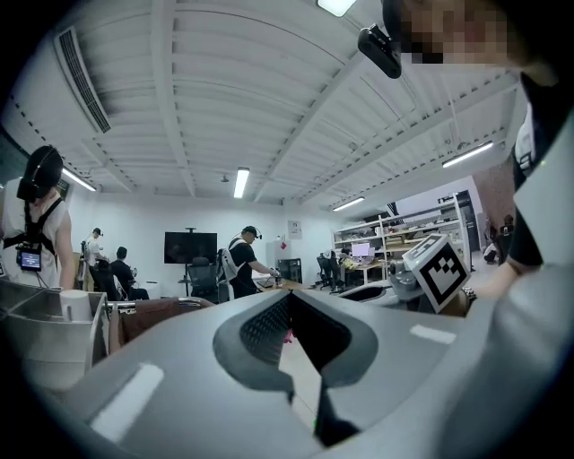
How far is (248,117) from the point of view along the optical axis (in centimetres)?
166.3

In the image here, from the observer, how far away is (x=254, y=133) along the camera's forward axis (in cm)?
194.1

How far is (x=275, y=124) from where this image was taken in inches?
72.56

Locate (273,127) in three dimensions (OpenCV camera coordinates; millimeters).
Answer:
(-280, -1481, 1902)

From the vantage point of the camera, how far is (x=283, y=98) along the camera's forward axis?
4.764 ft

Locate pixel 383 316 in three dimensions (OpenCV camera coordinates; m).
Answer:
(0.049, 0.051, 0.055)

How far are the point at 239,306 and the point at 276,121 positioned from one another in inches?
92.16

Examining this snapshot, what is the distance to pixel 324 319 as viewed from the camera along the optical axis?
0.223ft

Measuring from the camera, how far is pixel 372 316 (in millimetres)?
58

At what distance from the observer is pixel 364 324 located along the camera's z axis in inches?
2.06

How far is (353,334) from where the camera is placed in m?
0.047

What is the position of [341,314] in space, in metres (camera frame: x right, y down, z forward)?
(0.028, 0.052, 0.064)

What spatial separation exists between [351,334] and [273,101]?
87.26 inches

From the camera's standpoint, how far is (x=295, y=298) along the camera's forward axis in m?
0.096
